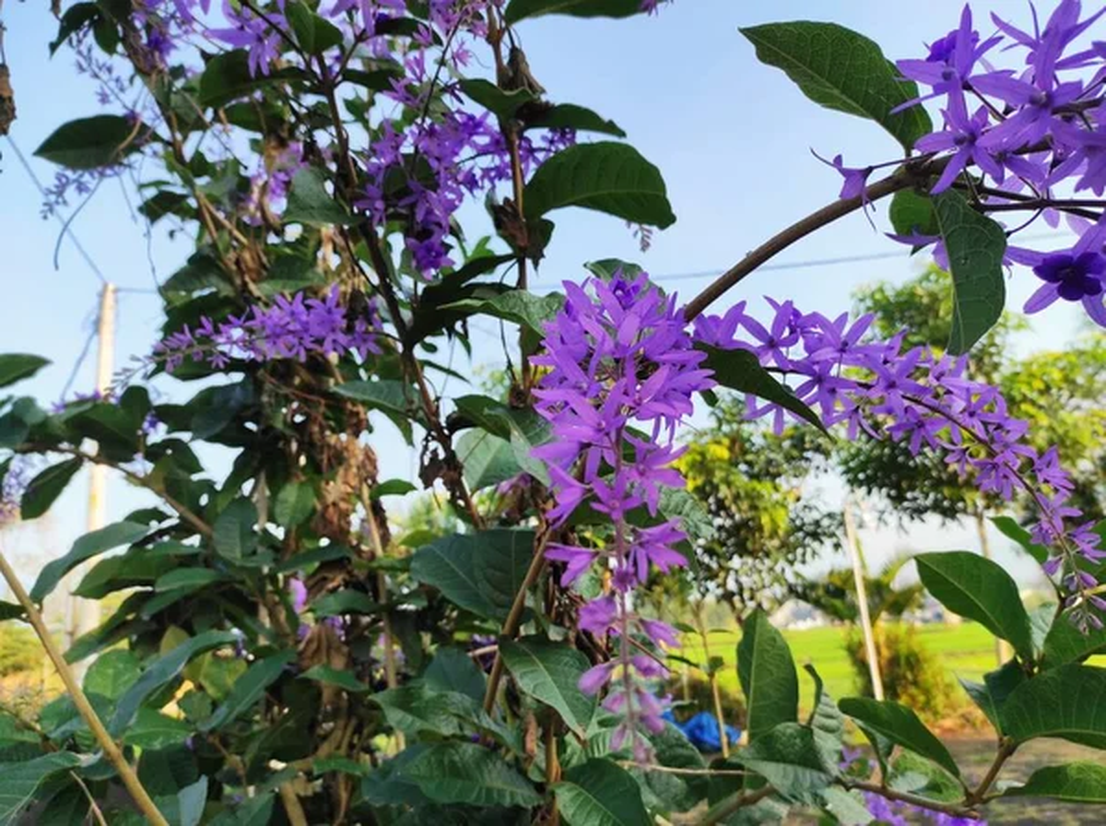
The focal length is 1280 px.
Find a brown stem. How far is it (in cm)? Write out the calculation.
Pixel: (800, 233)
Edges: (684, 308), (942, 165)
Apparent size = sqrt((942 - 684)^2 + (308 - 165)^2) = 295 px
Physical size ≈ 13.8 cm
Distance from the camera = focal length * physical size / apparent size = 1280 * 13.8 / 295 = 59.9 cm
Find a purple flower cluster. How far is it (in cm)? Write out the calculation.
Pixel: (618, 463)
Edges: (614, 279), (640, 755)
Apparent size = sqrt((640 - 614)^2 + (755 - 279)^2) = 477 px
Physical size ≈ 21.7 cm
Distance from the camera = focal length * physical size / apparent size = 1280 * 21.7 / 477 = 58.2 cm
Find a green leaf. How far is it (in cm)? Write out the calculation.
Pixel: (843, 74)
Edges: (749, 26), (931, 128)
Apparent size = sqrt((931 - 749)^2 + (128 - 26)^2) = 209 px
Physical size ≈ 9.8 cm
Distance from the camera = focal length * physical size / apparent size = 1280 * 9.8 / 209 = 60.0 cm
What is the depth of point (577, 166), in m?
0.687
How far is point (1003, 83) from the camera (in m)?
0.579
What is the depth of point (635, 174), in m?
0.688
